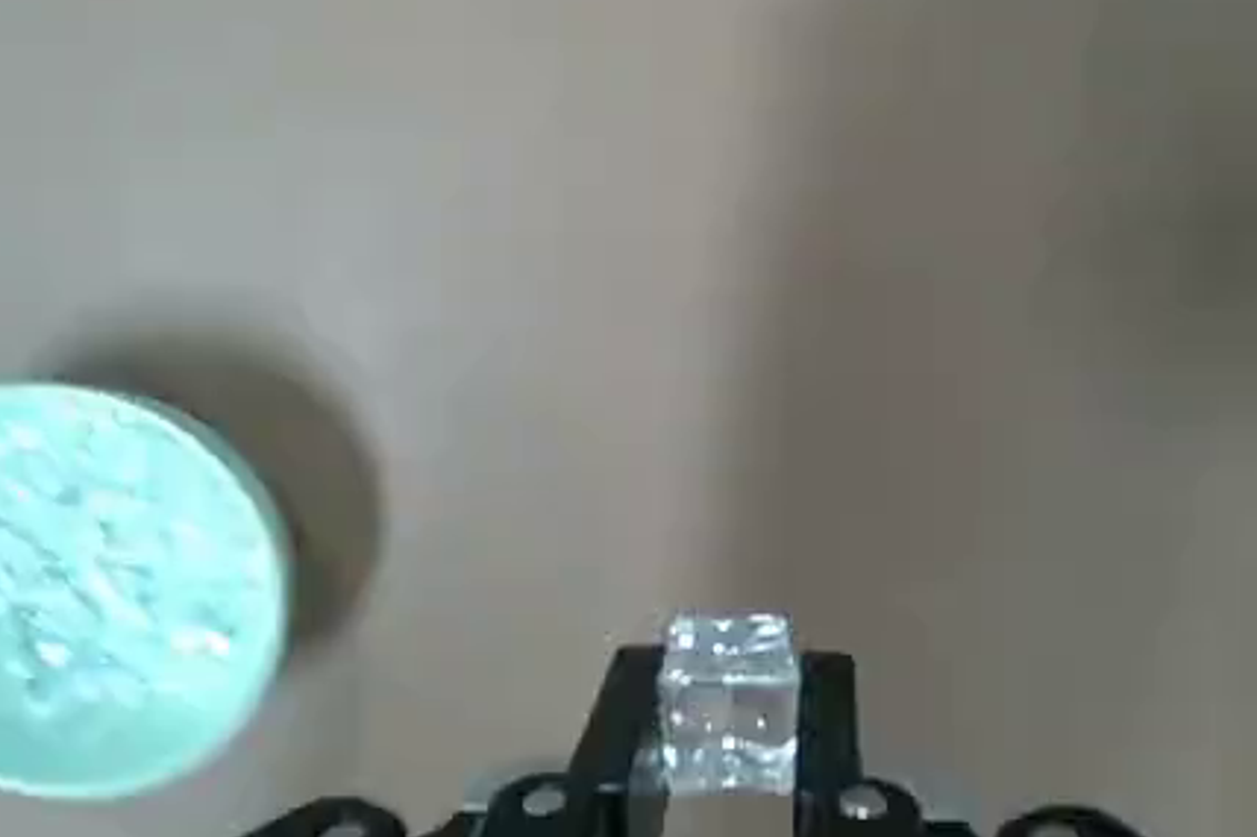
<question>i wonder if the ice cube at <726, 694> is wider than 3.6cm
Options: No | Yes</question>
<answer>No</answer>
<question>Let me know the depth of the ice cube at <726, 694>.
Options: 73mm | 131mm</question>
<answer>131mm</answer>
